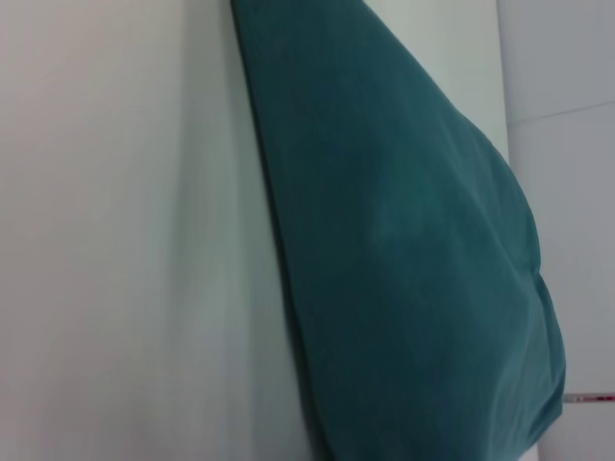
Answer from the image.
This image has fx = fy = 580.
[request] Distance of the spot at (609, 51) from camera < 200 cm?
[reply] Yes.
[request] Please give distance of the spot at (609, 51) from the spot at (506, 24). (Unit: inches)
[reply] 6.0 in.
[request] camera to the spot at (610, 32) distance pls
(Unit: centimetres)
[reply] 76.6 cm.
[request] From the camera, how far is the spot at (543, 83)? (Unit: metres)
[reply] 0.795 m.
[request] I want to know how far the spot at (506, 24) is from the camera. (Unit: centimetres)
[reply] 85.3 cm.
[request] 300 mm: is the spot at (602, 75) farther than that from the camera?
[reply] Yes.
